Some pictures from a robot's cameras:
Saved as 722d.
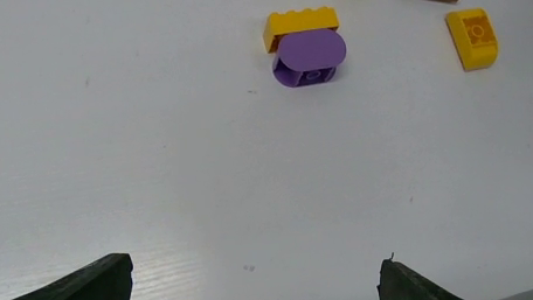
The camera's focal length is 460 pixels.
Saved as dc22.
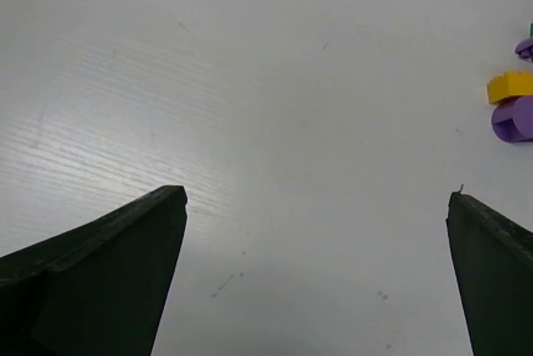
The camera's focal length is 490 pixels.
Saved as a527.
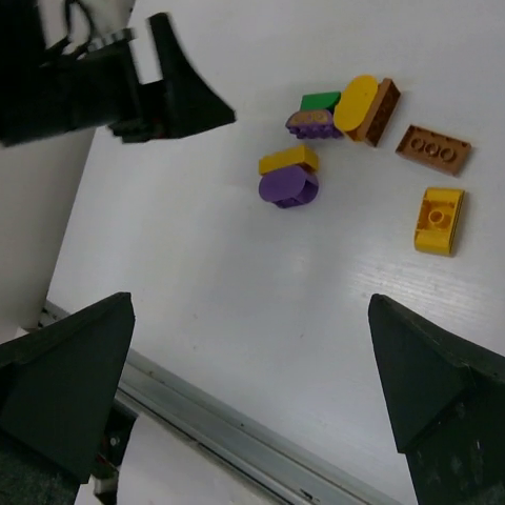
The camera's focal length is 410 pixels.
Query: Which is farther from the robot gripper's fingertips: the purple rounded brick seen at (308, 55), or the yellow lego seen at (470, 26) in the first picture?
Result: yellow lego
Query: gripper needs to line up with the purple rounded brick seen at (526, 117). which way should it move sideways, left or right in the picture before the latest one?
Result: right
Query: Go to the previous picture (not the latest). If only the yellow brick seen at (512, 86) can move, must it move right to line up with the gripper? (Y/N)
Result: N.
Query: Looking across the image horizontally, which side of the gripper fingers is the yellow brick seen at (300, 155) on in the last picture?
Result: right
